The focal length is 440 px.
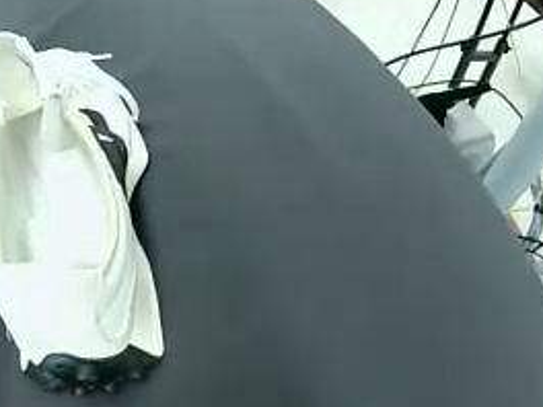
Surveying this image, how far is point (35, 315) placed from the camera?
0.160 m

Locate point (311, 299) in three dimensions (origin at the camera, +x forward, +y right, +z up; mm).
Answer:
(285, 28, -62)

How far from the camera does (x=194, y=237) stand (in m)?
0.299

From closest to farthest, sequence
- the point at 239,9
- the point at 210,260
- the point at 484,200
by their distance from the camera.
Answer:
the point at 210,260, the point at 484,200, the point at 239,9

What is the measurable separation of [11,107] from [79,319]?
5.67 inches

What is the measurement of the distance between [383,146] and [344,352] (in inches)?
7.40

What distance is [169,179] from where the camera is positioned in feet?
1.069

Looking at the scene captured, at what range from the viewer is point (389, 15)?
2.099 m

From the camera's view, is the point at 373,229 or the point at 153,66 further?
the point at 153,66

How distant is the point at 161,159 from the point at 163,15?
0.230m

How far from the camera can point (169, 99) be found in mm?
379

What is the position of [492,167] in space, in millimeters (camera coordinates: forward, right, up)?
(845, 480, 93)

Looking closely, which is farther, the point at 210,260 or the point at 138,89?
the point at 138,89

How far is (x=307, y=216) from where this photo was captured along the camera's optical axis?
322 millimetres

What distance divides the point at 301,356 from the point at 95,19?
433 mm

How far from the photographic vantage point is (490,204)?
36.2 cm

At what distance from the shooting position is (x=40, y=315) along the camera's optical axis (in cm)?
16.0

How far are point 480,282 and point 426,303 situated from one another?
0.191 feet

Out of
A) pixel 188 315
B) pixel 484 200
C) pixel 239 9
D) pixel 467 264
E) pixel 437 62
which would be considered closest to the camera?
pixel 188 315

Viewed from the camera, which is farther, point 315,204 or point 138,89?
point 138,89

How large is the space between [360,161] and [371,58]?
0.161 metres

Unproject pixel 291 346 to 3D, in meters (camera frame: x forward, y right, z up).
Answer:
(0.264, 0.015, -0.088)

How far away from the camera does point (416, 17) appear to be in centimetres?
214.9
